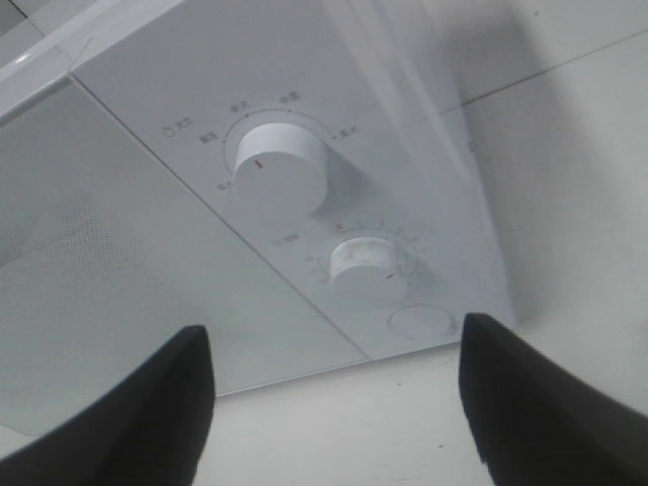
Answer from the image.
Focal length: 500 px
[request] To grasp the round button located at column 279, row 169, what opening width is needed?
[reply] For the round button located at column 279, row 169, the width is 34 millimetres.
